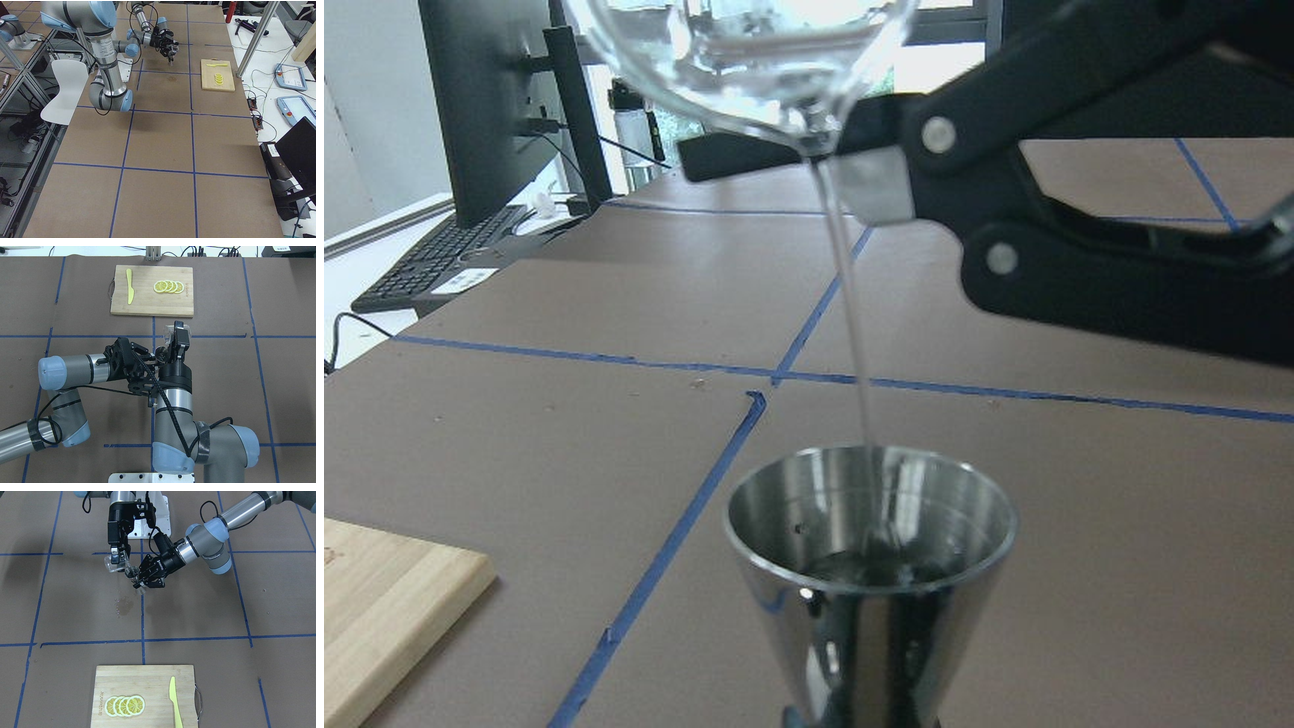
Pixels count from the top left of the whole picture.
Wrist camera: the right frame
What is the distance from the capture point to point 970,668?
1.061 feet

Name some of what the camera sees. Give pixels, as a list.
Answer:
- thin clear stream (849,302)

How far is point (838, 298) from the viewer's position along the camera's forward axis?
0.685 metres

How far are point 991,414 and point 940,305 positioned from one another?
0.181 meters

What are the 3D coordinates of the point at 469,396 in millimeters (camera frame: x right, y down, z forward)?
(-277, 23, 573)

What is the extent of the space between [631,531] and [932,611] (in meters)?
0.282

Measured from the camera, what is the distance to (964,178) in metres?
0.111

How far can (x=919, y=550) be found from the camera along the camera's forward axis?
212mm

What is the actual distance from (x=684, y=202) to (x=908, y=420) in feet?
2.075

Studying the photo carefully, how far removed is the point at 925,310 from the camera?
0.648 m

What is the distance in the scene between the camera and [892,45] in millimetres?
96

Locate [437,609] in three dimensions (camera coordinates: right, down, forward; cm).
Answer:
(-18.8, 12.2, 35.6)

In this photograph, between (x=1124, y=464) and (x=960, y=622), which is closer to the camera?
(x=960, y=622)

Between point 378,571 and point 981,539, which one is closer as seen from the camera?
point 981,539

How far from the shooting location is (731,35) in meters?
0.097

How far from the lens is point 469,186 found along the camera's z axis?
837mm

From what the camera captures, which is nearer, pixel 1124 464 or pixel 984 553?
pixel 984 553

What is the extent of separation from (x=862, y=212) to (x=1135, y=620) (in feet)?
0.997
